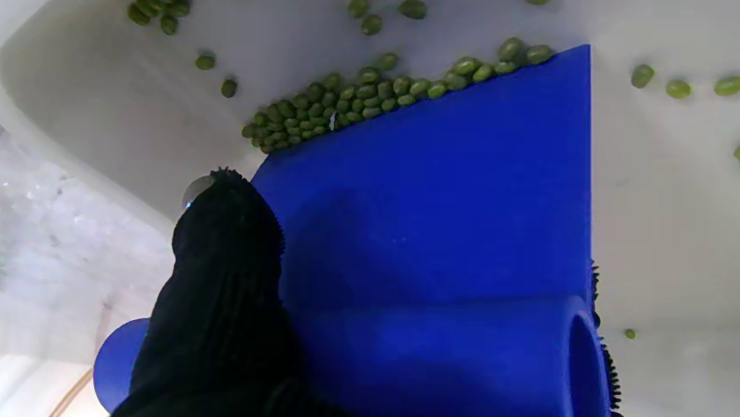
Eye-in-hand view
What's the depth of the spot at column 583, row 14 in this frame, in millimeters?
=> about 119 millimeters
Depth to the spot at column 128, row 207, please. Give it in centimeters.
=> about 16.0 centimeters
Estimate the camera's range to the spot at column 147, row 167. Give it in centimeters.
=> about 15.9 centimeters
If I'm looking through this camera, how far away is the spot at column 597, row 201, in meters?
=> about 0.174 meters
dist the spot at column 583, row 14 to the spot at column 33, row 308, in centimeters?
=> about 58.8 centimeters
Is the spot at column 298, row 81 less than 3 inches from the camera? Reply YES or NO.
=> NO
